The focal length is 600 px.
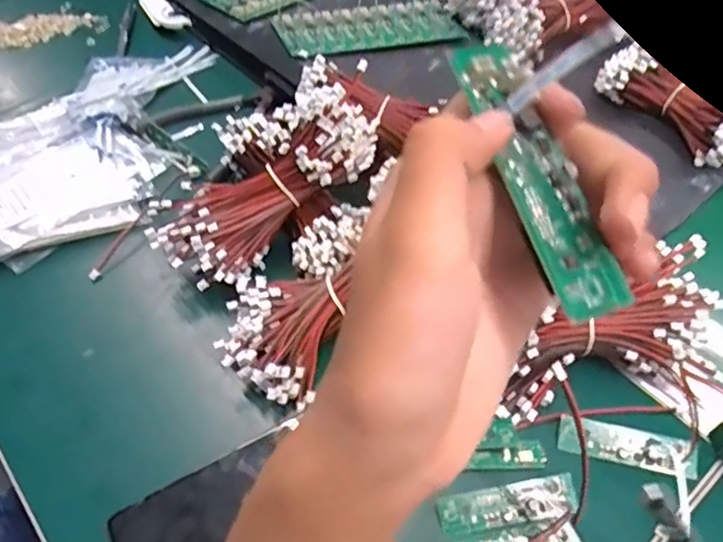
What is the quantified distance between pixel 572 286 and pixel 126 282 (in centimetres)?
38.8

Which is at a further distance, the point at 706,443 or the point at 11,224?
the point at 11,224

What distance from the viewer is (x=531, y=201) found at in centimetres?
16.4

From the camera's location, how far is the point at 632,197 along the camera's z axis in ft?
0.498

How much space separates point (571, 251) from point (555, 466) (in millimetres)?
253

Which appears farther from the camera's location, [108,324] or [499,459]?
[108,324]

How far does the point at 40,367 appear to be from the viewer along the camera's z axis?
41.8cm

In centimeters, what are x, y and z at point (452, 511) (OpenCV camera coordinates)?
(5.4, 14.1, 35.6)

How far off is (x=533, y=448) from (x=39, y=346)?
0.339 metres

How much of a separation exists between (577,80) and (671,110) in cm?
9.6

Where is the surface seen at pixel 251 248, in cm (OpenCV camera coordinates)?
(-8.0, -1.6, 43.9)

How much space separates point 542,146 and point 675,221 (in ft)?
1.265

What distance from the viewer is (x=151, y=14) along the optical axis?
65.9 cm

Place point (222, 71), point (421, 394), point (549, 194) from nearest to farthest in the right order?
point (421, 394) → point (549, 194) → point (222, 71)

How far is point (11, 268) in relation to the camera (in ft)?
1.502

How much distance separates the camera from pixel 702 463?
37.4 centimetres

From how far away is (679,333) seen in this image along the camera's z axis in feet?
1.282

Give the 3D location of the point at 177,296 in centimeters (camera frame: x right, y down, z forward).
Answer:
(-14.1, 2.0, 46.4)

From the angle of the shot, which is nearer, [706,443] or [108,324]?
[706,443]

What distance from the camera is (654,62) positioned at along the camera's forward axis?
1.857 ft

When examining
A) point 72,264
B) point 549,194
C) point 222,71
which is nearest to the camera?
point 549,194

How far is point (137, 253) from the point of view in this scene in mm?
484

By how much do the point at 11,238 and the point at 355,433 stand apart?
0.414 metres
